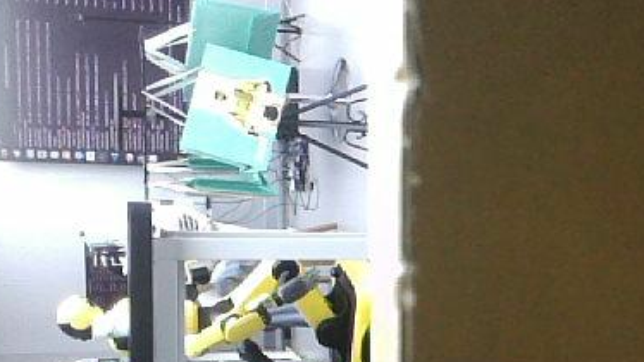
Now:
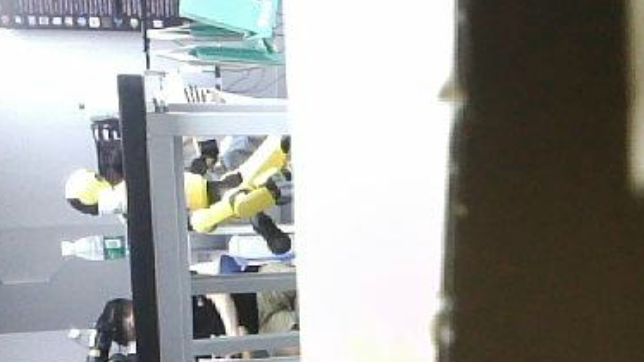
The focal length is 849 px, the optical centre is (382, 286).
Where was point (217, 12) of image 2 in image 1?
[216, 148]
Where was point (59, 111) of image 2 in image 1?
[51, 239]
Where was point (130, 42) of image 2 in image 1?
[127, 174]
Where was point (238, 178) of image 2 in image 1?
[229, 304]
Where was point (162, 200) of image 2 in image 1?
[164, 322]
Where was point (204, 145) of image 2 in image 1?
[195, 272]
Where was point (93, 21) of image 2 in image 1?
[90, 155]
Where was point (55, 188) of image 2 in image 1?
[44, 314]
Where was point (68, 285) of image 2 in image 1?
out of view
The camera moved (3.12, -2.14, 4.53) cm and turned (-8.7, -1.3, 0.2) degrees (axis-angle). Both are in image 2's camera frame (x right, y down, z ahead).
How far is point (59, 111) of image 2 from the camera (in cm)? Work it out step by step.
Same point in image 1: (51, 239)
Lens distortion: small
Corrected for the turn = (51, 239) rotated by (8.7, 1.3, -0.2) degrees = (66, 110)
Parallax in x = 66 - 59 = 7 px, too small to triangulate
Depth by eye ~ 547.5 cm
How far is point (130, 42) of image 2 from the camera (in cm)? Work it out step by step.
Same point in image 1: (127, 174)
Lens distortion: small
Corrected for the turn = (127, 174) rotated by (8.7, 1.3, -0.2) degrees = (139, 41)
Parallax in x = 139 - 130 = 9 px, too small to triangulate
Depth by eye ~ 551.6 cm
